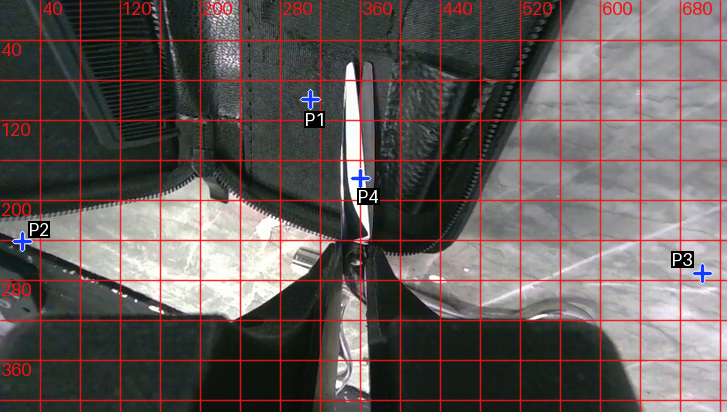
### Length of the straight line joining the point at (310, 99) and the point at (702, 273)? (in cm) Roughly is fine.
16 centimetres

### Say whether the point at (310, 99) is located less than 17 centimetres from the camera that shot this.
yes

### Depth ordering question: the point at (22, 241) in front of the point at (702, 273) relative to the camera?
no

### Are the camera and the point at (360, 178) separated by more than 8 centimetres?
yes

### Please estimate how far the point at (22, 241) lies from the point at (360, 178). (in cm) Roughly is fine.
26 centimetres

